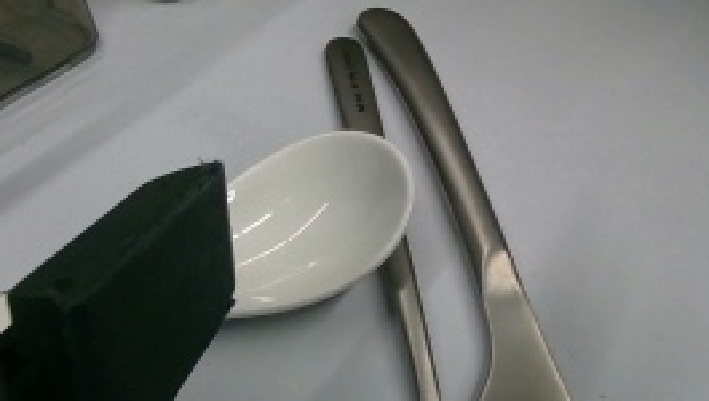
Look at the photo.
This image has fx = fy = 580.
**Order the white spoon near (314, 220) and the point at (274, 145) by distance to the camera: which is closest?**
The white spoon near (314, 220) is closer to the camera.

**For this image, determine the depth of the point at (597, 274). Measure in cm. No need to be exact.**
15 cm or so.

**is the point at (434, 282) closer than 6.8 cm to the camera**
No

